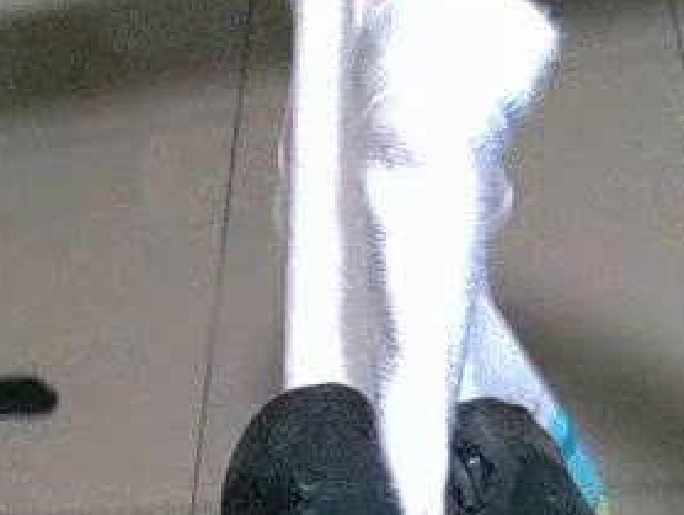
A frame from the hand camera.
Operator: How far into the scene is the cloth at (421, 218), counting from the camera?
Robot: 95 millimetres
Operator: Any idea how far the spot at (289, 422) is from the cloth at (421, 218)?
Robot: 24 millimetres
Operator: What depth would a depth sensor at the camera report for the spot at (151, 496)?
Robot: 980 millimetres
